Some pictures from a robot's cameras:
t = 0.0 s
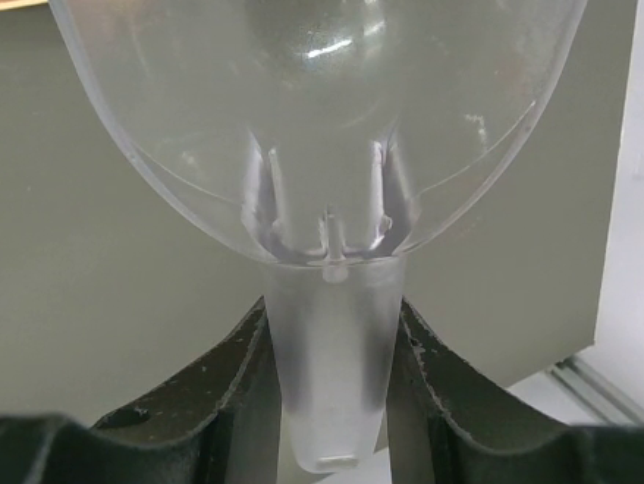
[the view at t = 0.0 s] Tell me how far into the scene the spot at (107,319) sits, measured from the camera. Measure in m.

0.373 metres

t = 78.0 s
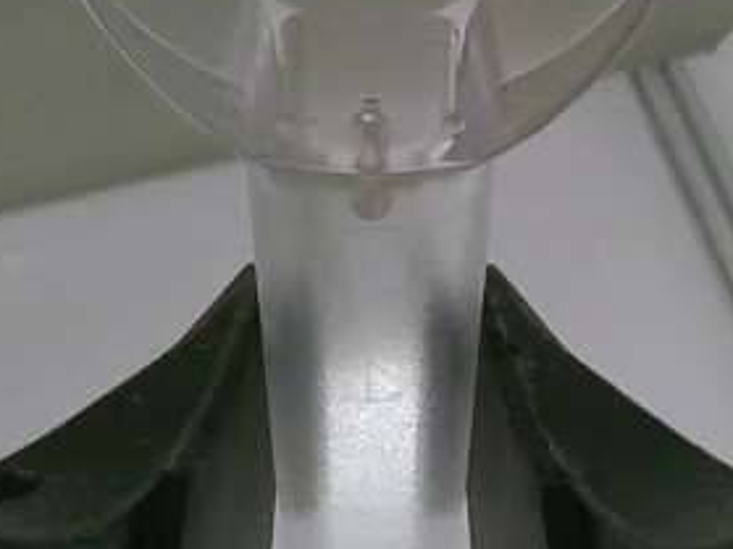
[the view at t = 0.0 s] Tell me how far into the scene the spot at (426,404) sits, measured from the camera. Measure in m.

0.080 metres

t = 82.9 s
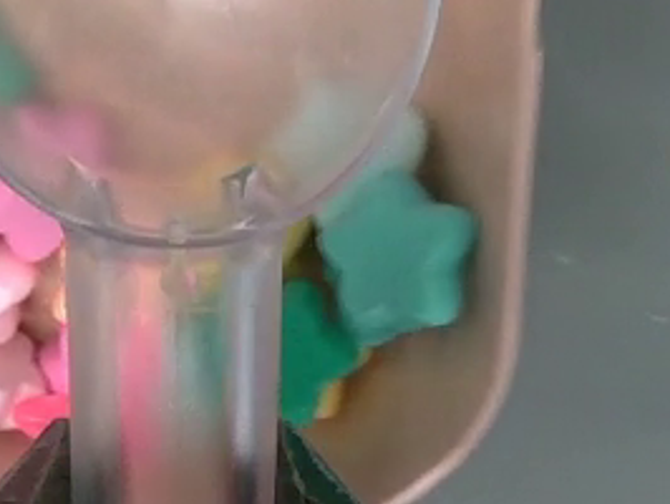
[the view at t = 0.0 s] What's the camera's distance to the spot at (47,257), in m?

0.341 metres

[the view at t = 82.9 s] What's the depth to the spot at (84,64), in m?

0.092 metres

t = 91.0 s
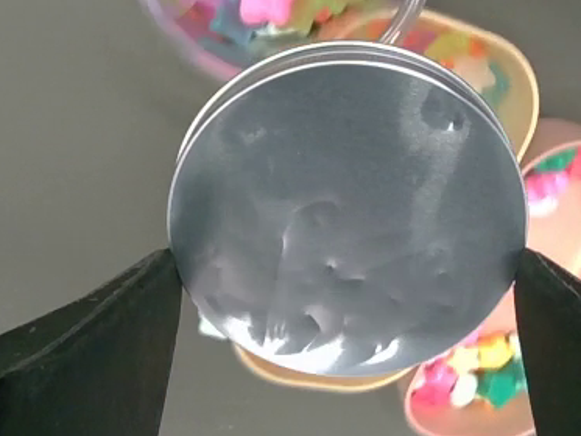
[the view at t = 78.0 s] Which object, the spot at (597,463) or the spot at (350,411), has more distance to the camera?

The spot at (350,411)

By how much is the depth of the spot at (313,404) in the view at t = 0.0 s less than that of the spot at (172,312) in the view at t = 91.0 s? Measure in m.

0.021 metres

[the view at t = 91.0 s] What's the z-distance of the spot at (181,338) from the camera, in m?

0.342 metres

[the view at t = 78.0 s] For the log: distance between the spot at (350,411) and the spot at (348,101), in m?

0.039 metres

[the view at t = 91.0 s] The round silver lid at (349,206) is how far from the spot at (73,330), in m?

0.065 metres

